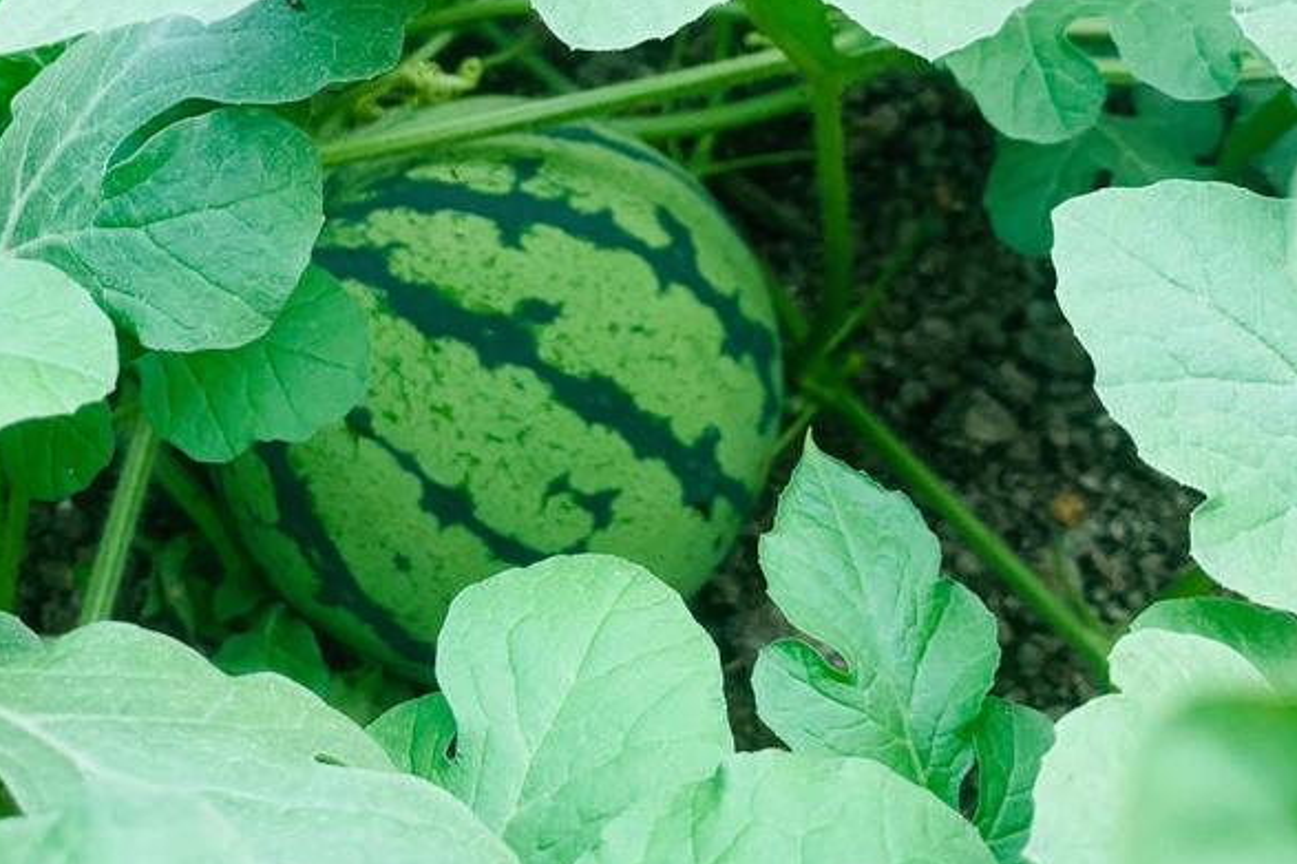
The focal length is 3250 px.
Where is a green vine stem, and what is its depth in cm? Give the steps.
Pixel: (551, 109)
Opposite edges: (321, 153), (789, 60)
Span in the image = sqrt((789 - 321)**2 + (153 - 60)**2) = 477 px
Actual span ~ 15.1 cm
Depth = focal length * actual span / span in the image = 3250 * 15.1 / 477 = 102.9 cm
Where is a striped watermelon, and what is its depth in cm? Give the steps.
Pixel: (522, 385)
Opposite edges: (288, 597), (716, 208)
Span in the image = sqrt((716 - 288)**2 + (597 - 208)**2) = 578 px
Actual span ~ 17.8 cm
Depth = focal length * actual span / span in the image = 3250 * 17.8 / 578 = 100.1 cm
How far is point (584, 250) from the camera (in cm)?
100.4
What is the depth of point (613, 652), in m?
0.838
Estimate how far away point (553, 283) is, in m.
0.996
